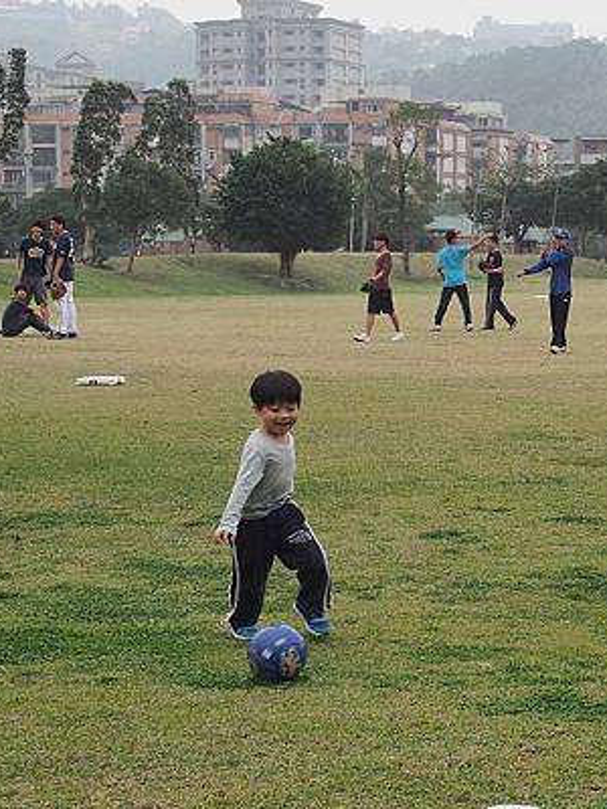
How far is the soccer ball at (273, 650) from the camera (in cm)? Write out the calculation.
Opposite edges: (246, 653), (308, 653)
Actual span: about 24.2 cm
Span in the image = 308 - 246 = 62 px
Focal length: about 1850 px
Depth = focal length * actual span / span in the image = 1850 * 24.2 / 62 = 722.1 cm
